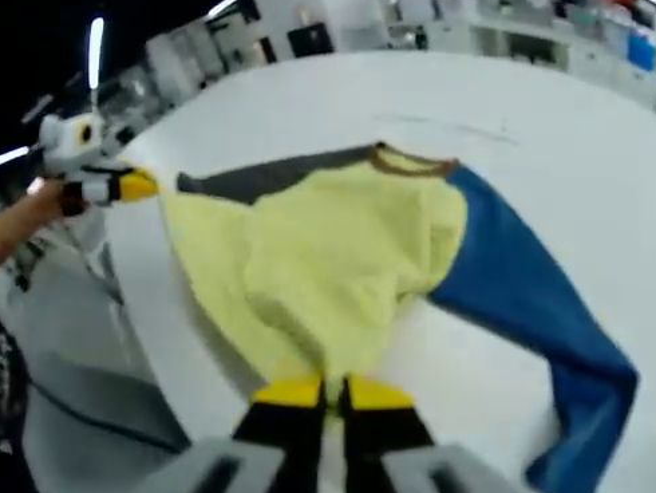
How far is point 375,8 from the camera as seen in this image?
1.871m

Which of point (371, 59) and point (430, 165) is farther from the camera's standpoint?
point (371, 59)

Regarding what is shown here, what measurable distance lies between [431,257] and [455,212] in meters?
0.058

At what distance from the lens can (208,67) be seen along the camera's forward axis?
473.1cm

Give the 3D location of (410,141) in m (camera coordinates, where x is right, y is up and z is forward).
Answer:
(0.135, 0.173, 0.425)

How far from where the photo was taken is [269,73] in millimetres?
1233

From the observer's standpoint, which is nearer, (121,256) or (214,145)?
(121,256)

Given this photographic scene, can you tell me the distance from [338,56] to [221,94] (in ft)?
2.035

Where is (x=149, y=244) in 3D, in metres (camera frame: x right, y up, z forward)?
(-0.331, 0.003, 0.446)

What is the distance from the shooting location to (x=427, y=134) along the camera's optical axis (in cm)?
42.9

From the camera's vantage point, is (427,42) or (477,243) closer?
(477,243)

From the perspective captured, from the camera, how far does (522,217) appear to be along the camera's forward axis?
0.267m

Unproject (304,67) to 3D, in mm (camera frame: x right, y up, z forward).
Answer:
(-105, 799, 1070)

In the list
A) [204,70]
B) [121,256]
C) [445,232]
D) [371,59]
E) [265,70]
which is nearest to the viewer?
[445,232]

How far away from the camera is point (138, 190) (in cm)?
25.3

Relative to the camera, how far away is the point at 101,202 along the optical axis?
0.791 ft

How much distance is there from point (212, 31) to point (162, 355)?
6.661m

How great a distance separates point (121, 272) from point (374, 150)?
0.499 metres

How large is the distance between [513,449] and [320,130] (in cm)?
57.9

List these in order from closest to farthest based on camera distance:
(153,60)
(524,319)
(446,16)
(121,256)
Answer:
(524,319)
(121,256)
(446,16)
(153,60)

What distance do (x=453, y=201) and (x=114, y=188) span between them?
372 millimetres

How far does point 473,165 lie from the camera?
348mm

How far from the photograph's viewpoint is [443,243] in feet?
0.843
